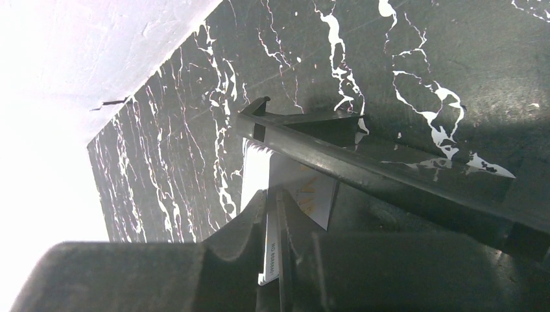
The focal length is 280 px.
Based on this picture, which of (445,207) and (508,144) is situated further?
(508,144)

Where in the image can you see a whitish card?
(294, 191)

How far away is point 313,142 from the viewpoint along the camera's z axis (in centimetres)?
10.7

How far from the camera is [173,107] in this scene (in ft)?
1.107

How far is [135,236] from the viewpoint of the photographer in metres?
0.537

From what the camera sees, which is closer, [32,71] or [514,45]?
[514,45]

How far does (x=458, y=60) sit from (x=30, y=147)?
0.793m

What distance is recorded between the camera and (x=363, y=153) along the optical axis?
0.433ft

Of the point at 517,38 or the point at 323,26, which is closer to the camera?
the point at 517,38

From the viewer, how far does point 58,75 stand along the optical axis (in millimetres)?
324

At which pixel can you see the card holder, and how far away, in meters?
(363, 163), 0.094 meters

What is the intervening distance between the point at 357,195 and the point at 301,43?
108 millimetres

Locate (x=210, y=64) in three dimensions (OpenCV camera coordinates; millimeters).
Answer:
(-63, -91, 270)

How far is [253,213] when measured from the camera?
105 millimetres

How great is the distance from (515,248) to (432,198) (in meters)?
0.022

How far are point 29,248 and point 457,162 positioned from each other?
845mm

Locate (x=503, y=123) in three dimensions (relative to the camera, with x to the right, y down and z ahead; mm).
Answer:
(100, -15, 122)

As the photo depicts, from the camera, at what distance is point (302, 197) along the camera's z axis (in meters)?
0.160

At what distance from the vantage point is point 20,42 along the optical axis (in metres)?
0.246
